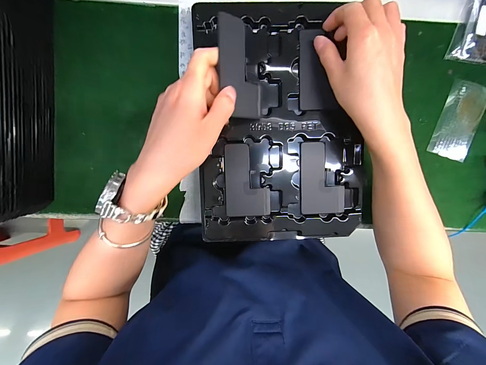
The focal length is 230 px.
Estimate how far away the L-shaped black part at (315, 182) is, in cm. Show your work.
Opposite edges: (320, 141), (322, 214)
Physical size: about 9.7 cm
Size in pixels = sqrt((322 - 320)^2 + (214 - 141)^2) = 73 px
Depth = focal length * physical size / size in pixels = 230 * 9.7 / 73 = 30.6 cm
